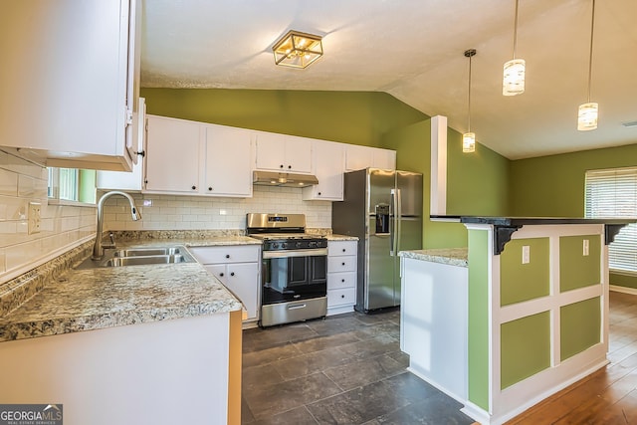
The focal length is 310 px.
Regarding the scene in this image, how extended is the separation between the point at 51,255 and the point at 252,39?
6.85 ft

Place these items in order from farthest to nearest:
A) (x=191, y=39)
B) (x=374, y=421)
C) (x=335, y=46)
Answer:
(x=335, y=46) → (x=191, y=39) → (x=374, y=421)

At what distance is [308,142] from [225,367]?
328 centimetres

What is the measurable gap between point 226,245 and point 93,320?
2.31 metres

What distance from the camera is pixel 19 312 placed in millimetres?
828

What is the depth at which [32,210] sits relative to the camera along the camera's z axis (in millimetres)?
1113

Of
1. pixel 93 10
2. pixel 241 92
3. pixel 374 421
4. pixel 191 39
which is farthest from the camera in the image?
pixel 241 92

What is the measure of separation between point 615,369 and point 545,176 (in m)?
4.46

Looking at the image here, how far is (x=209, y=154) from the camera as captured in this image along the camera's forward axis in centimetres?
334

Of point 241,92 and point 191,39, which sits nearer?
point 191,39

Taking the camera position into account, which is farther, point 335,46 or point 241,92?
point 241,92

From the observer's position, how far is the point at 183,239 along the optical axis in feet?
11.1

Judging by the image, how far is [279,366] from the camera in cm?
245

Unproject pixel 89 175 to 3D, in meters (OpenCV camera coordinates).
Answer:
(-1.90, -0.30, 2.55)

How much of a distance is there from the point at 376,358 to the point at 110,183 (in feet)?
8.95

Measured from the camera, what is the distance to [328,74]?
3.67m

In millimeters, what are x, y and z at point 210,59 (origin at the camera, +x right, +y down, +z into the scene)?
(-979, -1389, 2797)

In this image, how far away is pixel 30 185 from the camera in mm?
1100

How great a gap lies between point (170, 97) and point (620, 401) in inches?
182

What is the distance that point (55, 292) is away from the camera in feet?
3.45

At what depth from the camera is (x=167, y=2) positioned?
193 cm

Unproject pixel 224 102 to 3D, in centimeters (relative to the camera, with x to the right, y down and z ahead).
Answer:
(-112, -131, 367)

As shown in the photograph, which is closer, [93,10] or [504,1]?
[93,10]
